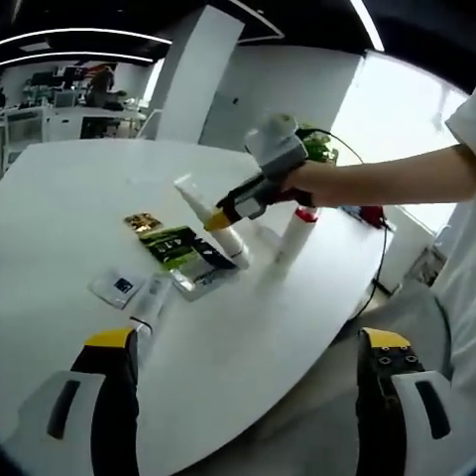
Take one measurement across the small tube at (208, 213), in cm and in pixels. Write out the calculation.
Physical span ~ 18.7 cm
Endpoints: (180, 177), (249, 266)
Span in pixels = sqrt((249 - 180)**2 + (266 - 177)**2) = 113 px
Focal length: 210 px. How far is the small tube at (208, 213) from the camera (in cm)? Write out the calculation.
Depth = focal length * physical span / span in pixels = 210 * 18.7 / 113 = 34.8 cm
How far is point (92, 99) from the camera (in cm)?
216.8
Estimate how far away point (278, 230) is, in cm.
56.9
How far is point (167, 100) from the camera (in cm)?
218.1
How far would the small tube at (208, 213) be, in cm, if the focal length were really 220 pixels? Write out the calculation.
Depth = focal length * physical span / span in pixels = 220 * 18.7 / 113 = 36.4 cm
